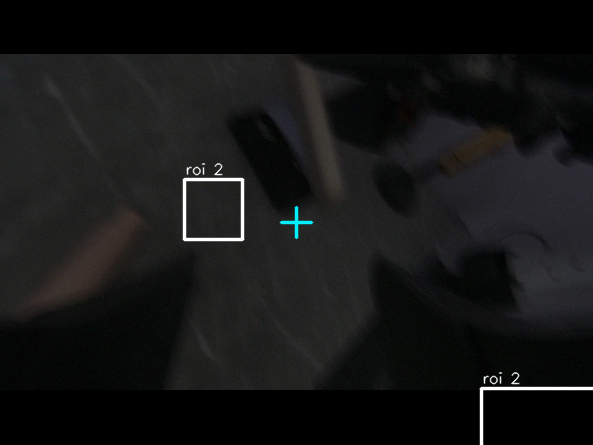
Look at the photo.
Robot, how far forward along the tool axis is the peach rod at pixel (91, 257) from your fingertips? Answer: ~50 mm
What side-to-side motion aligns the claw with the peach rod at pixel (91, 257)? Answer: Left by 161 mm
